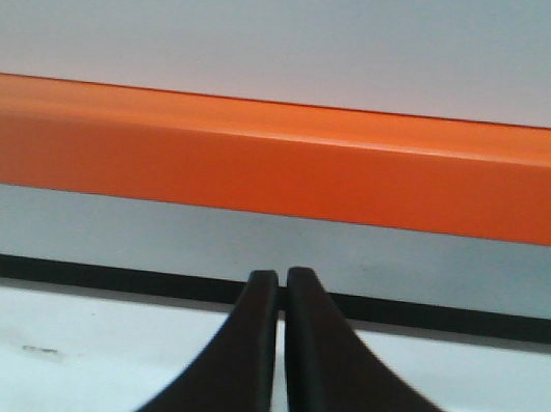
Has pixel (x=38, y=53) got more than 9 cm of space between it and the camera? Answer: Yes
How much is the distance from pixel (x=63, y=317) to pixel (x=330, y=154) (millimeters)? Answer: 108 mm
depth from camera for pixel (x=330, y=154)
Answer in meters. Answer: 0.131 m
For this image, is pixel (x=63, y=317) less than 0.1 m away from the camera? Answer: No
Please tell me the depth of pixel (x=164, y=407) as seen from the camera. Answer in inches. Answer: 2.7 in
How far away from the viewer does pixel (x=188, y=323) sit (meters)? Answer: 0.174 m
